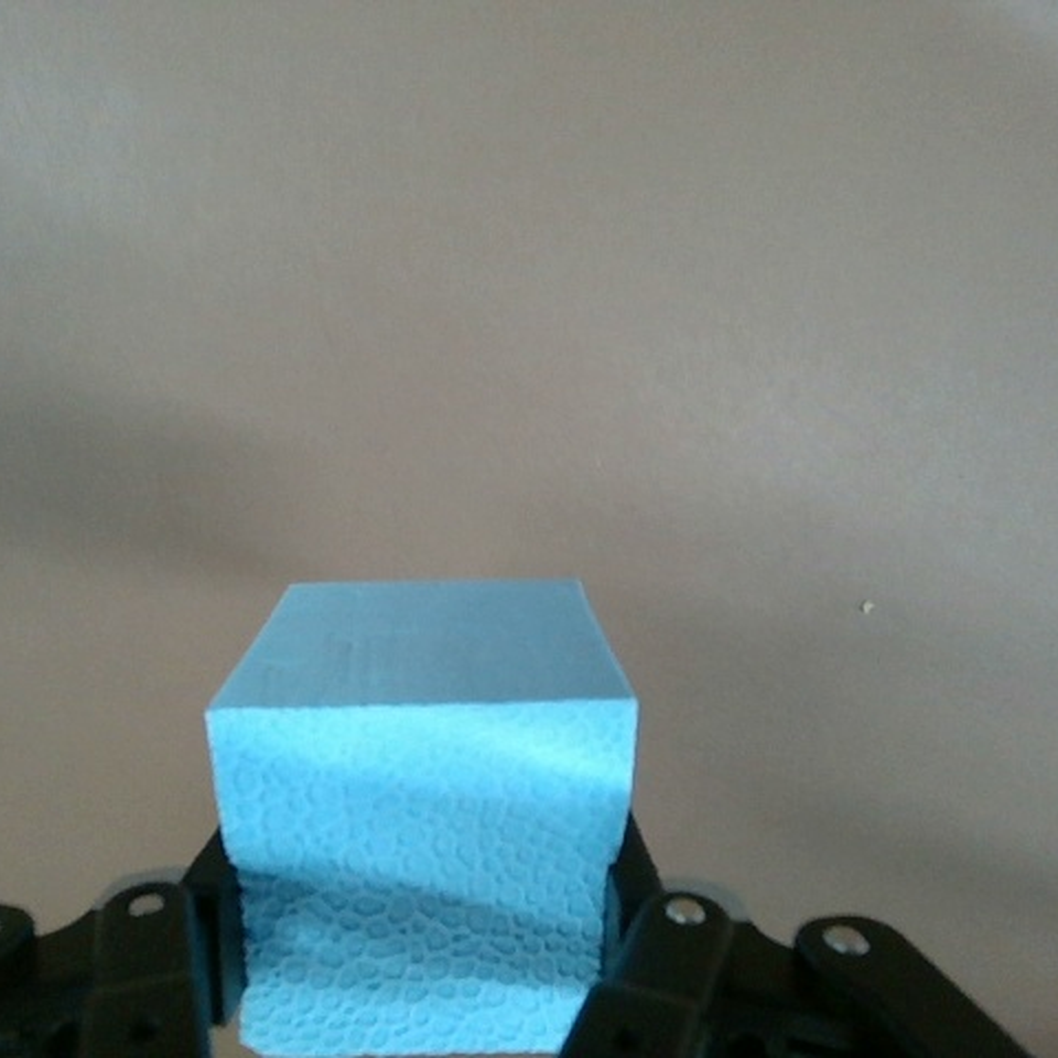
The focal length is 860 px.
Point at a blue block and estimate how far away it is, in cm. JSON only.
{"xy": [422, 743], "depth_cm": 11.5}
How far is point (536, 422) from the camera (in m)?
0.37
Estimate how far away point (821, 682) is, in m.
0.41
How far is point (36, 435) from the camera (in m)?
0.35
